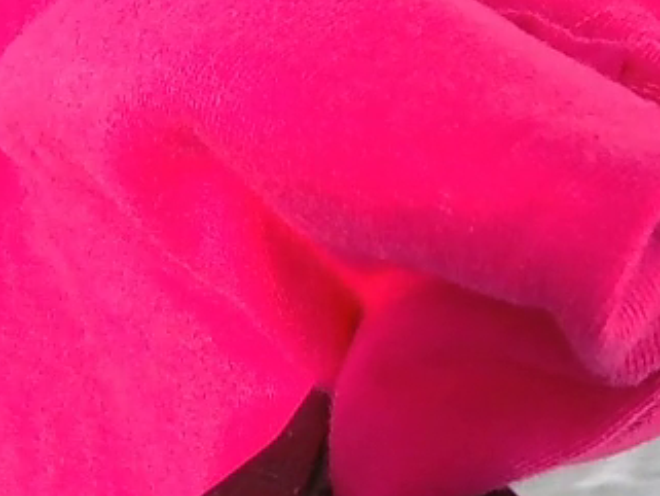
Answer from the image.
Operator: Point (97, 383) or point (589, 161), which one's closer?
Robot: Point (589, 161).
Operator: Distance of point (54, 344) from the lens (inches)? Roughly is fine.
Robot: 8 inches.
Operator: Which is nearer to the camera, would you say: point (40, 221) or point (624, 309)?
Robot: Point (624, 309).
